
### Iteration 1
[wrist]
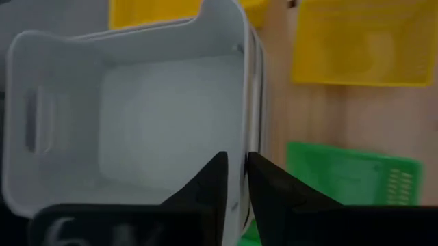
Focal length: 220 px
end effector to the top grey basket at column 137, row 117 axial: 112 millimeters
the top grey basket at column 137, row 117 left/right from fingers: left 93 millimeters

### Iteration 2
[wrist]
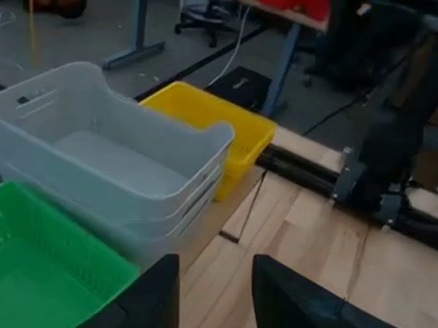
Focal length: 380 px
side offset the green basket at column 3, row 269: left 173 millimeters
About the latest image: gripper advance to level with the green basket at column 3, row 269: 198 millimeters
